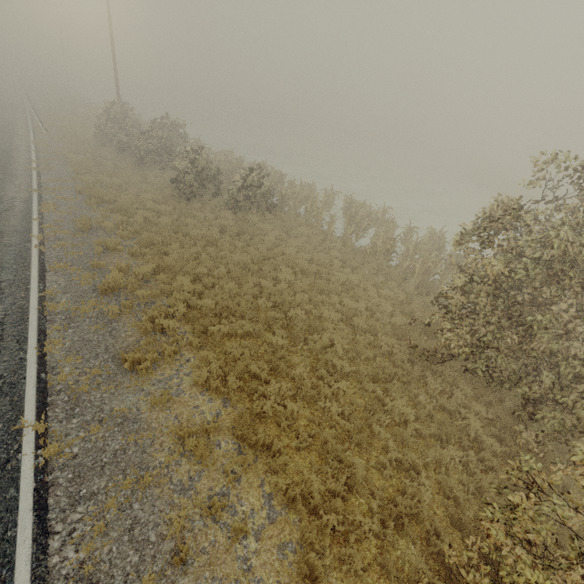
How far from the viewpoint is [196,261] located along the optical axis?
12.3 meters

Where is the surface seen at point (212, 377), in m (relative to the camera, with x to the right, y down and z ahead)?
(-2.04, 2.18, 7.47)

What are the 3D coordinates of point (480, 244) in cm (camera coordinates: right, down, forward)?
(397, -101, 616)

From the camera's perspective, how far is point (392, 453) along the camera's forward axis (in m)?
6.27

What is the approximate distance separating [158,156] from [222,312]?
58.6ft

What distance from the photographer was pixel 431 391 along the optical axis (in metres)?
8.05

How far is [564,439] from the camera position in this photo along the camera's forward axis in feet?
20.4

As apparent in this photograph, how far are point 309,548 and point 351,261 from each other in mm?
11145

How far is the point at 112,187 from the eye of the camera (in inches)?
664

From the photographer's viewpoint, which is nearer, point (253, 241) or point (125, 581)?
point (125, 581)

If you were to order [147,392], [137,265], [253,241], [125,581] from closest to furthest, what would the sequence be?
[125,581] < [147,392] < [137,265] < [253,241]

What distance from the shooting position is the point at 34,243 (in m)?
10.9

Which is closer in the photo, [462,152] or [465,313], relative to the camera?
[465,313]

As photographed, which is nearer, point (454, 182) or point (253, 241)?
point (253, 241)

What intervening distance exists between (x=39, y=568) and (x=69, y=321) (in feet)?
18.8

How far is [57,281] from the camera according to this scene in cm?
953

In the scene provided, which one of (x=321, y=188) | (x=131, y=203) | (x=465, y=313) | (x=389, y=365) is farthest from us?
(x=321, y=188)

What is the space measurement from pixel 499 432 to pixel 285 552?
5.85 meters

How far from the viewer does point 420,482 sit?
231 inches

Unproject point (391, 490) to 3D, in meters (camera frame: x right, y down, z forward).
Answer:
(2.06, 4.09, 6.02)
